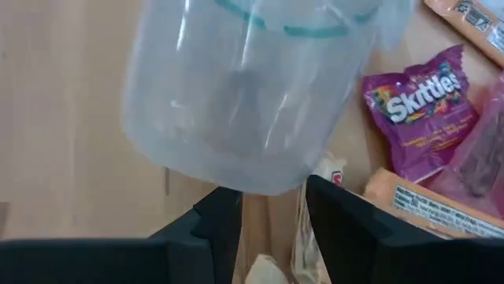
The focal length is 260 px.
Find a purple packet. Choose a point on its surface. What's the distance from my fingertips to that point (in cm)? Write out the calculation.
Where the fingertips would meet: at (277, 189), depth: about 11.0 cm
Purple packet: at (419, 103), depth: about 15.7 cm
Forward = object depth - fingertip depth = 15.7 - 11.0 = 4.7 cm
Right of the fingertips: about 9.2 cm
Down from the fingertips: about -4.5 cm
Distance = sqrt(forward^2 + right^2 + down^2) = sqrt(4.7^2 + 9.2^2 + (-4.5)^2) = 11.3 cm
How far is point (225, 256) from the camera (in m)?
0.07
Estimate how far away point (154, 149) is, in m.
0.15
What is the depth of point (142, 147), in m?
0.15
